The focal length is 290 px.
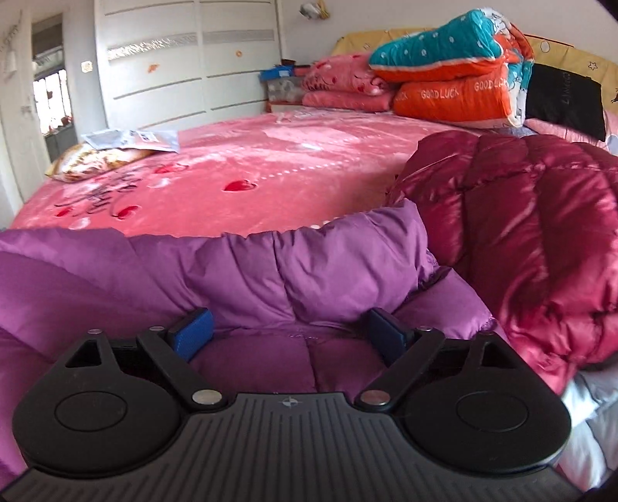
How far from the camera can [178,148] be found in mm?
769

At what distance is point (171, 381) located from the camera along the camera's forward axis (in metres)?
0.064

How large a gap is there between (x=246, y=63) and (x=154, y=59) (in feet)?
2.766

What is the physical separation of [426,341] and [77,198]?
0.698m

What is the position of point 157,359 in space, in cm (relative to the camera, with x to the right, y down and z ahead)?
(-4.4, 3.0, 7.2)

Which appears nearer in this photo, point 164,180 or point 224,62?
point 164,180

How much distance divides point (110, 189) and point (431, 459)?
66.3 centimetres

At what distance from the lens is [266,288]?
0.151 m

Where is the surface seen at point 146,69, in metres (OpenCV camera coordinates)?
(-1.255, -1.458, 1.625)

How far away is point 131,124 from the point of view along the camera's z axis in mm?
1780

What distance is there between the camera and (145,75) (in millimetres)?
1641

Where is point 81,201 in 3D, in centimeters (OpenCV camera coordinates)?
(-47.6, -11.6, 45.9)

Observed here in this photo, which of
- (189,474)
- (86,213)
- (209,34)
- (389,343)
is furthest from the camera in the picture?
(209,34)

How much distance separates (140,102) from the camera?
1743 mm

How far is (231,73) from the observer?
209.1cm

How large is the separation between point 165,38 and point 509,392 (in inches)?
102.29

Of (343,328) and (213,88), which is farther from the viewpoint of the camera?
(213,88)

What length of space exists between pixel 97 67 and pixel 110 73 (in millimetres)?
129

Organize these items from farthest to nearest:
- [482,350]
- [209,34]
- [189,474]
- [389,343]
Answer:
1. [209,34]
2. [389,343]
3. [482,350]
4. [189,474]

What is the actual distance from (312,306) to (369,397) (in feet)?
0.293

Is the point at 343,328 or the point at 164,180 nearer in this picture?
the point at 343,328

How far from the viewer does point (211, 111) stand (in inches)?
85.40

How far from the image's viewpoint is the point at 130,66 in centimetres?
152.2
